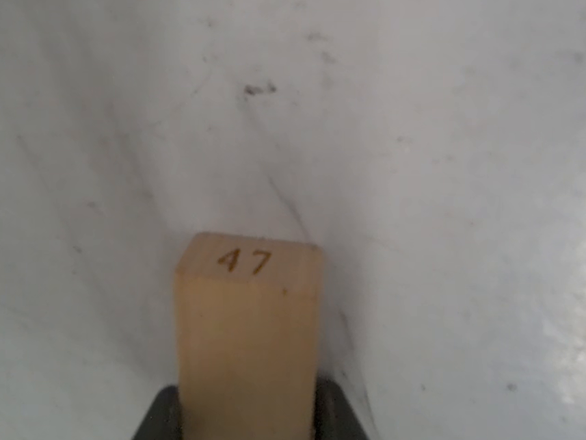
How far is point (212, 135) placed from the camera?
0.262ft

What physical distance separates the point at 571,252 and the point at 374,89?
40mm

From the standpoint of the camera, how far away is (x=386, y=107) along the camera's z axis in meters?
0.074

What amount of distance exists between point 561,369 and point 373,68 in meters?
0.060

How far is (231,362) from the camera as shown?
8.1 cm

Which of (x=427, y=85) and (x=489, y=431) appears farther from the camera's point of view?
(x=489, y=431)

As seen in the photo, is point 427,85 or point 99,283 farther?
point 99,283

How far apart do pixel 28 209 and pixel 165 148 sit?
0.035 metres

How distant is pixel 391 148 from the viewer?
7.6 centimetres

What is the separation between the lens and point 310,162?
0.261ft

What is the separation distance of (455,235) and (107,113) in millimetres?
65

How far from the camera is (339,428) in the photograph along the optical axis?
0.086 metres

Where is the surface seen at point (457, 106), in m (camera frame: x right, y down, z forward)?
(0.025, -0.017, 0.072)

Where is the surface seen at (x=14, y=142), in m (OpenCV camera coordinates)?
(-0.056, -0.014, 0.086)

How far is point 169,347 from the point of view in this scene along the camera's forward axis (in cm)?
10.2

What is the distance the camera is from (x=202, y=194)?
0.280ft

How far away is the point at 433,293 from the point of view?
87mm

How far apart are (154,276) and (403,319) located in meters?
0.049

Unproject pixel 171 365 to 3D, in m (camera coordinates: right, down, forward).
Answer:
(-0.027, 0.029, 0.105)

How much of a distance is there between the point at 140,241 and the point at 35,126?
0.029m
